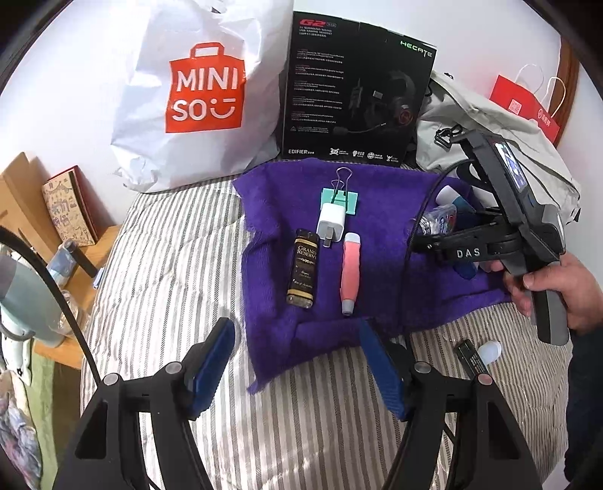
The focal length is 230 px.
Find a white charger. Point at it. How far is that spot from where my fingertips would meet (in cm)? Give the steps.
Where the fingertips would meet: at (297, 322), depth ≈ 13.1 cm
White charger: at (331, 222), depth ≈ 22.0 cm
Ahead = object depth − fingertip depth = 22.0 − 13.1 = 8.9 cm
Right of the fingertips ≈ 3.3 cm
Down from the fingertips ≈ -7.3 cm
Distance = √(ahead² + right² + down²) = √(8.9² + 3.3² + (-7.3)²) = 12.0 cm
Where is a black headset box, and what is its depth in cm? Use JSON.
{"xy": [357, 78], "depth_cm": 23.3}
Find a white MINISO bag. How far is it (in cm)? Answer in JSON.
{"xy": [198, 113], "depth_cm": 19.1}
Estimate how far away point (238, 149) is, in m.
0.257
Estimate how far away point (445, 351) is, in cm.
17.9
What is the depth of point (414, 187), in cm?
29.8
